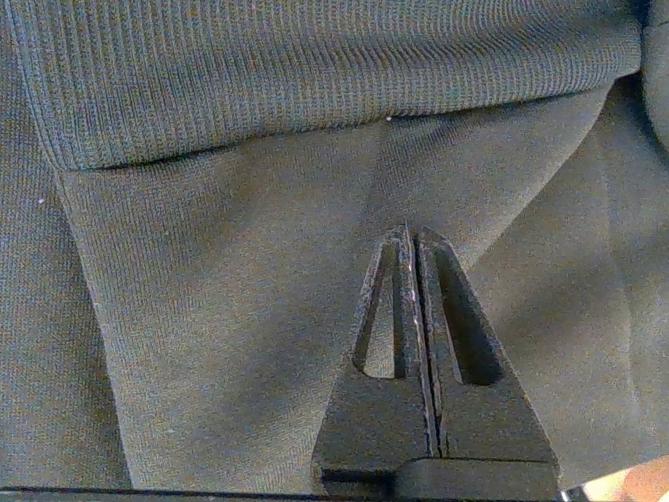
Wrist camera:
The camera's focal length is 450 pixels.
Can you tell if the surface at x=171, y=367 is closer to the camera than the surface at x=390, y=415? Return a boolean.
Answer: False
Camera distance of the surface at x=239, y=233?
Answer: Approx. 12.8 centimetres
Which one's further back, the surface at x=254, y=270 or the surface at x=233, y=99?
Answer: The surface at x=254, y=270
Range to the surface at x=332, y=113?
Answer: Approx. 11.7 centimetres
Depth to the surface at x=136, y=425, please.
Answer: Approx. 13.2 centimetres
